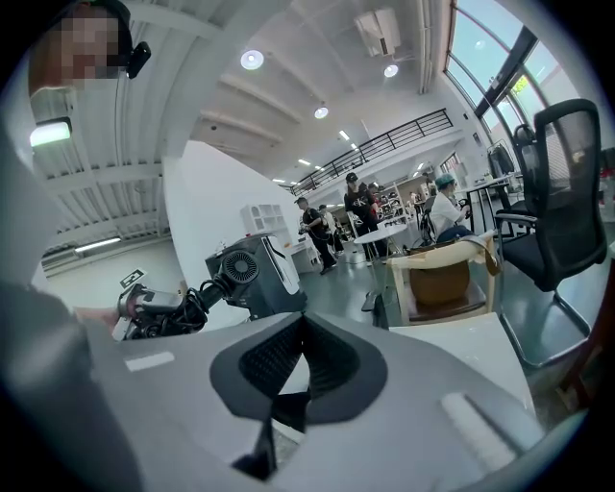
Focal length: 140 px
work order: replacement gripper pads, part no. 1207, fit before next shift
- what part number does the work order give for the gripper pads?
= part no. 1207
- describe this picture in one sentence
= a fisheye view past a gripper's dark jaws into a bright, high-ceilinged room with several people, chairs, tables and big windows.
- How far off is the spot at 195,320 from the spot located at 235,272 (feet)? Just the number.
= 0.4
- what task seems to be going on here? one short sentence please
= someone seems to be handling or testing a gripper in a workshop or office, but no clear task is visible.
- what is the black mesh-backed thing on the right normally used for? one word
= sitting
